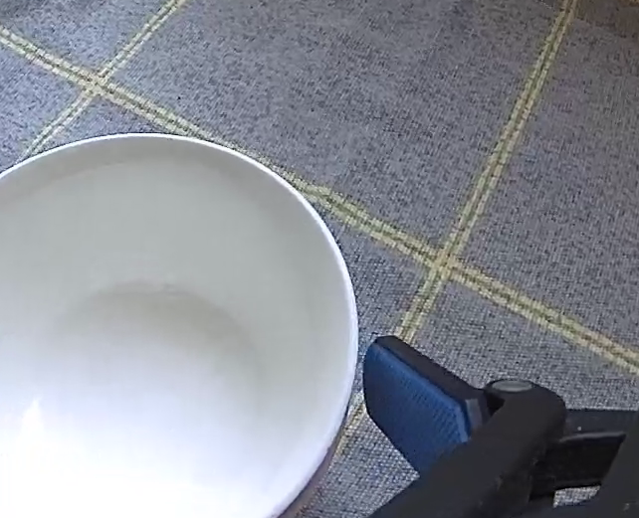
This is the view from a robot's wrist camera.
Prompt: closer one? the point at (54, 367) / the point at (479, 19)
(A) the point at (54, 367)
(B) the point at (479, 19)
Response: (A)

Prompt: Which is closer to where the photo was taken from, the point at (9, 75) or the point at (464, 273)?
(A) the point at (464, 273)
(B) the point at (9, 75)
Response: (A)

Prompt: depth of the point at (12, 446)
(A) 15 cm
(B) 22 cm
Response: (A)

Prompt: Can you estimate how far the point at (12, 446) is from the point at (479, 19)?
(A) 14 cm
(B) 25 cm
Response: (B)

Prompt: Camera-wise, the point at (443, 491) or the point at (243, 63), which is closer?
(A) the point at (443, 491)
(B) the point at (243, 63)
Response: (A)

